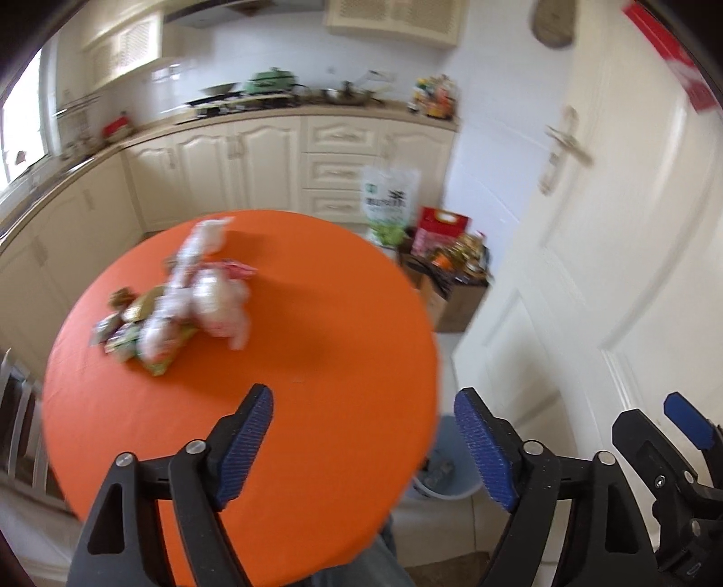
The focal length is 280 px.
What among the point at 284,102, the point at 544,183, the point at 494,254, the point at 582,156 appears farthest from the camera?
the point at 284,102

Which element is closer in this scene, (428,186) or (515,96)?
(515,96)

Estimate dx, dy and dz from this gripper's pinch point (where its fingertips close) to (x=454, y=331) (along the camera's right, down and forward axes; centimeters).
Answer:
(47.4, 8.3, 127.5)

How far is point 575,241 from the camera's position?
496 mm

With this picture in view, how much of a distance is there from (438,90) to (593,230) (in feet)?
4.311

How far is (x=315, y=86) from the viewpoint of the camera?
1535 millimetres

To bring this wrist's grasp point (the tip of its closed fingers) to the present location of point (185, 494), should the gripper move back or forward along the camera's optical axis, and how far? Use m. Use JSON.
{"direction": "back", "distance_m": 0.076}

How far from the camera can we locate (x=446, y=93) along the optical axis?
48.49 inches

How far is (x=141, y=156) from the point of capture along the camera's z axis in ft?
4.309

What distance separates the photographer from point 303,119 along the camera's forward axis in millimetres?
1311

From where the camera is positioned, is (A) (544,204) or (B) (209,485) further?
(A) (544,204)

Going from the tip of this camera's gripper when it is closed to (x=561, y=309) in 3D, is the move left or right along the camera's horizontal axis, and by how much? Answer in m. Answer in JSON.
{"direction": "right", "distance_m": 0.462}

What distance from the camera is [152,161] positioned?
1.366 metres

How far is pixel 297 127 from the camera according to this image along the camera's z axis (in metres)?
1.344

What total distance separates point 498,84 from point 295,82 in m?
1.183

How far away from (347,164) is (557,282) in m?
1.346

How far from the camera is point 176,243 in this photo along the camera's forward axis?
443mm

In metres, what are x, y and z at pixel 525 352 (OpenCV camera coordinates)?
(0.449, 0.120, 0.689)

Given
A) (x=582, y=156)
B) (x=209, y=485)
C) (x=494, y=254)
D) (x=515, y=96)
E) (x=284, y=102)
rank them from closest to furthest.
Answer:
(x=209, y=485) < (x=582, y=156) < (x=515, y=96) < (x=494, y=254) < (x=284, y=102)

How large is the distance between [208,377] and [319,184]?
1579mm

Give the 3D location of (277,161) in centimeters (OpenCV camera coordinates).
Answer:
(-49.5, -86.7, 149.5)

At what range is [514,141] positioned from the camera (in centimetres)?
81.0

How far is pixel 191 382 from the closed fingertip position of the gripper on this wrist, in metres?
0.240

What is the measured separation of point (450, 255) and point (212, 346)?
3.724 ft

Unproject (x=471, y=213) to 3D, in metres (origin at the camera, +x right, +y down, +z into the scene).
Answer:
(0.528, -0.457, 1.262)

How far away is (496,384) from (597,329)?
0.461m
